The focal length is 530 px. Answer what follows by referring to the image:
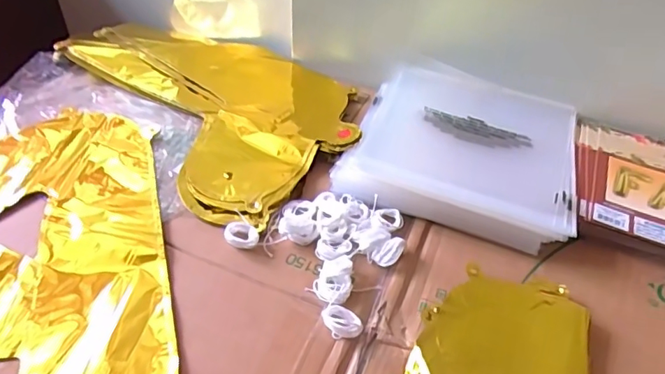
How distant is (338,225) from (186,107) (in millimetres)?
263

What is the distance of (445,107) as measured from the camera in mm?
619

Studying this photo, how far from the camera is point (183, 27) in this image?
0.857 m

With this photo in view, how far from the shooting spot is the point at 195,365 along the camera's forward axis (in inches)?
15.62

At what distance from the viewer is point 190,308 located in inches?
17.15

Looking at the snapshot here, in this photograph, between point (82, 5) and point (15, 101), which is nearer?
point (15, 101)

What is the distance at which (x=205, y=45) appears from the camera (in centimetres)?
74.5

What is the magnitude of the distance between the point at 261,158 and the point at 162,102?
169mm

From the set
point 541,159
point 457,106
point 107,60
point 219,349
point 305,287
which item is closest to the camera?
point 219,349

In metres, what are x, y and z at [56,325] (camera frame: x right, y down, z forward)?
(-0.213, 0.107, 0.412)

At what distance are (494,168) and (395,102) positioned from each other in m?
0.143

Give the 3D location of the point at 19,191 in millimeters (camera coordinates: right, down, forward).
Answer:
(-305, 4, 520)

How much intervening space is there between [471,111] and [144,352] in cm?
42.6

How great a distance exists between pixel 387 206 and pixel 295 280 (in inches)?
4.61

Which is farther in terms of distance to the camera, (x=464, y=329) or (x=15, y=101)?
(x=15, y=101)

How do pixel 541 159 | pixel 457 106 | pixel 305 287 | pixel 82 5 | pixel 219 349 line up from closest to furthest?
pixel 219 349 → pixel 305 287 → pixel 541 159 → pixel 457 106 → pixel 82 5

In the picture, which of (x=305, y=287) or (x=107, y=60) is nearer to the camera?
(x=305, y=287)

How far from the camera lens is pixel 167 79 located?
672mm

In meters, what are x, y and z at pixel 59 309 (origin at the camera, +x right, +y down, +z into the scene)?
(-0.218, 0.098, 0.425)

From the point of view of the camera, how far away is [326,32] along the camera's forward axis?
2.232 ft

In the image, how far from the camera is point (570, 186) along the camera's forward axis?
525 millimetres

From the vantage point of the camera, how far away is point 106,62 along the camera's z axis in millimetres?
695

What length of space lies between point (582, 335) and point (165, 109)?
498mm
